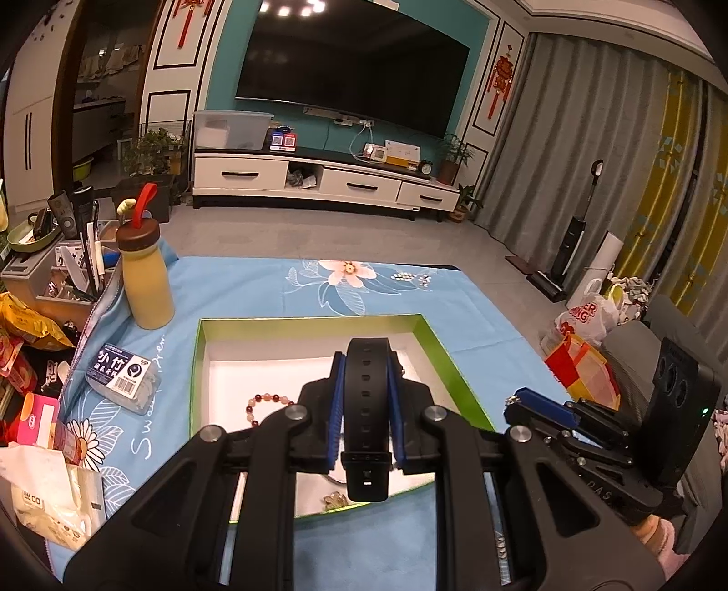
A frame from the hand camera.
lens-to-surface at 165,228 distance ... 1291 millimeters
the surface at 322,293–the surface at 165,228 distance ... 1395 millimeters
the surface at 317,526 depth estimate ... 185 millimeters
the surface at 321,500 z distance from camera ... 207 millimeters
estimated depth of the surface at 169,322 ... 320 millimeters
camera range to the surface at 170,383 ... 255 millimeters
